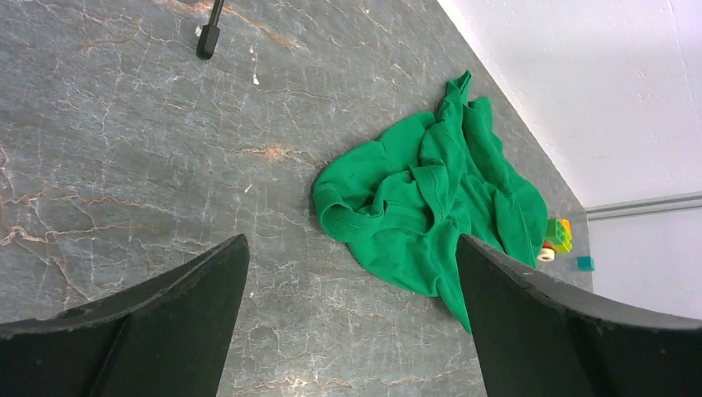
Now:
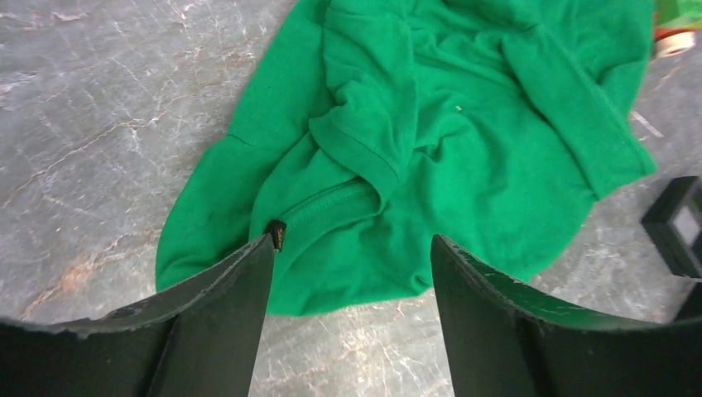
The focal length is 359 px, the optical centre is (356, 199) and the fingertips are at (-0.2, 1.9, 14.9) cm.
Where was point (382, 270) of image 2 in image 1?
[414, 269]
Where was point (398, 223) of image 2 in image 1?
[428, 248]
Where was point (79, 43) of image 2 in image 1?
[333, 54]
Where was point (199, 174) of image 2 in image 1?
[359, 150]
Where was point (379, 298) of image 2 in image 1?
[409, 285]
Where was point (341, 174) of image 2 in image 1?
[419, 200]
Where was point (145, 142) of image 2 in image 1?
[336, 116]
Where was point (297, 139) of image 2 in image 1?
[401, 170]
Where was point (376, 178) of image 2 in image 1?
[436, 212]
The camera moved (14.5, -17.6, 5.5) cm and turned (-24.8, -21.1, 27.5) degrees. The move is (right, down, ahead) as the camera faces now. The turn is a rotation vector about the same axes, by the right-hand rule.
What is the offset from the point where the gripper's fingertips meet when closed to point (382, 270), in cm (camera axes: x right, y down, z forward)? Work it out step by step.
Match in image 1: (414, 269)
Lens distortion: small
With the camera's turn undone = (414, 269) rotated by (24.8, 21.1, -27.5) degrees = (558, 36)
Shift in y = 36 - 270 = -234 px
Pixels from centre = 36 - 199 = -163 px
Depth = (focal length * move down - pixels from centre * move ahead) / shift = (359 * (-17.6) - (-163) * 5.5) / (-234) = (-6318.4 - (-896.5)) / (-234) = -5421.9 / (-234) = 23.2 cm
Right of the camera = (x - centre x) * depth / focal length = (382 - 356) * 23.2 / 359 = 1.7 cm
Down from the camera = (y - centre y) * depth / focal length = (270 - 199) * 23.2 / 359 = 4.6 cm
From the fingertips = (right, down, depth) - fingertips = (1.7, 4.6, 23.2) - (-0.2, 1.9, 14.9) = (1.9, 2.7, 8.3) cm
Is that point where the fingertips would close? no
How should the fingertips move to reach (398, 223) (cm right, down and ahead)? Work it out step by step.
Match in image 1: (428, 248)
Lens distortion: small
With the camera's turn undone = (428, 248) rotated by (24.8, 21.1, -27.5) degrees = (567, 1)
Shift in y = 1 - 223 = -222 px
Pixels from centre = 1 - 199 = -198 px
Depth = (focal length * move down - pixels from centre * move ahead) / shift = (359 * (-17.6) - (-198) * 5.5) / (-222) = (-6318.4 - (-1089)) / (-222) = -5229.4 / (-222) = 23.6 cm
Right of the camera = (x - centre x) * depth / focal length = (398 - 356) * 23.6 / 359 = 2.8 cm
Down from the camera = (y - centre y) * depth / focal length = (223 - 199) * 23.6 / 359 = 1.6 cm
From the fingertips = (right, down, depth) - fingertips = (2.8, 1.6, 23.6) - (-0.2, 1.9, 14.9) = (3.0, -0.3, 8.7) cm
Is that point where the fingertips would close? no
